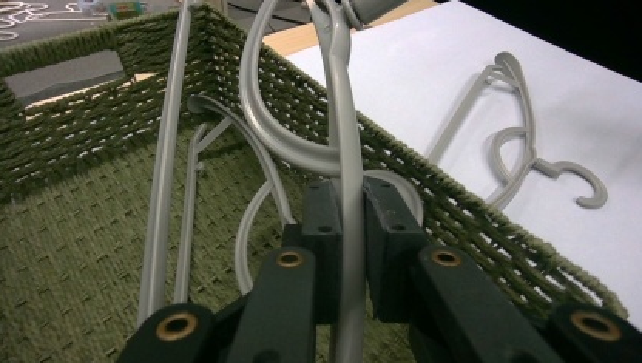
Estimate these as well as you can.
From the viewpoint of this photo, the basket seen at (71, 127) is 11.6 in away.
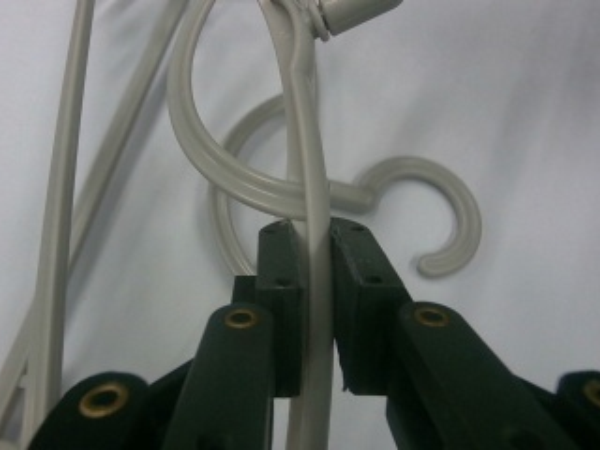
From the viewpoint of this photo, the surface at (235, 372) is 2.2 in away.
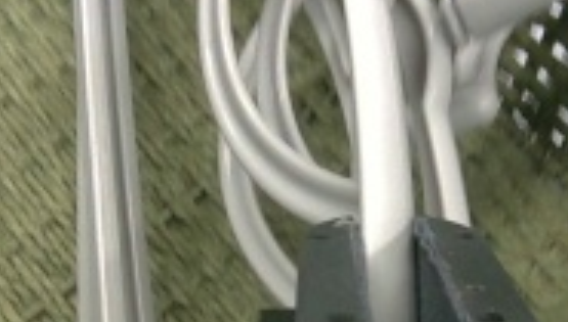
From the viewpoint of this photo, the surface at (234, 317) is 8.2 in away.
